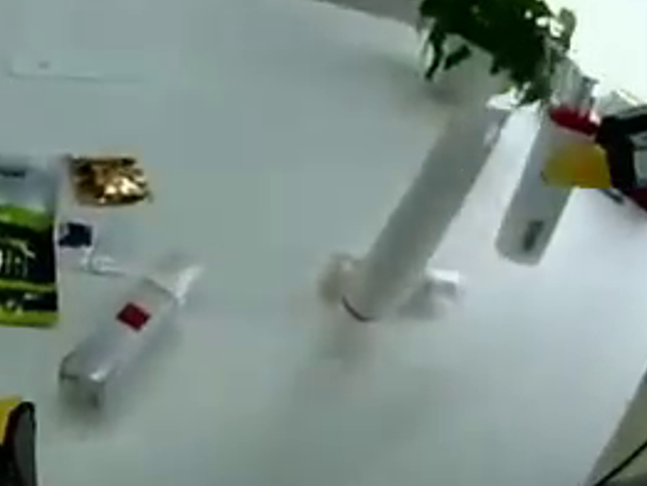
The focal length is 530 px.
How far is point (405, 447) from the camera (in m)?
0.29
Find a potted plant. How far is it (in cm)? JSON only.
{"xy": [504, 21], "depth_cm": 98.1}
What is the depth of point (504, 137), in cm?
102.2
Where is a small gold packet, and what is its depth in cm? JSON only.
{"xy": [102, 179], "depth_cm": 37.6}
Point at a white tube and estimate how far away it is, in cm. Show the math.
Position in the image: (387, 273)
Edges: (360, 316), (494, 110)
Size in the image = sqrt((494 - 360)^2 + (316 - 110)^2) = 246 px
Physical size ≈ 15.3 cm
Depth = focal length * physical size / size in the image = 530 * 15.3 / 246 = 33.0 cm
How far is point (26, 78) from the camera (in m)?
0.44
